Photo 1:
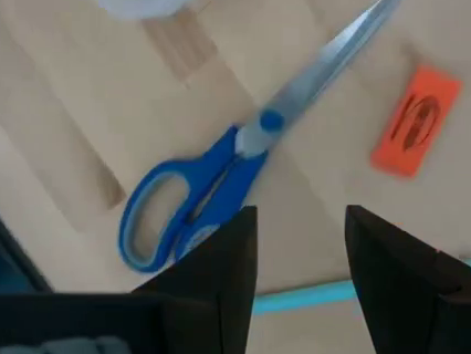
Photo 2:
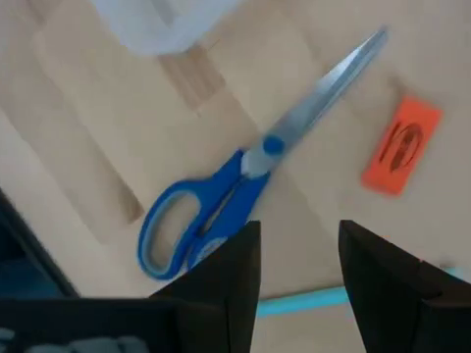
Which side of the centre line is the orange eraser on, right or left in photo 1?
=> right
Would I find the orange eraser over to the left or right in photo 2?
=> right
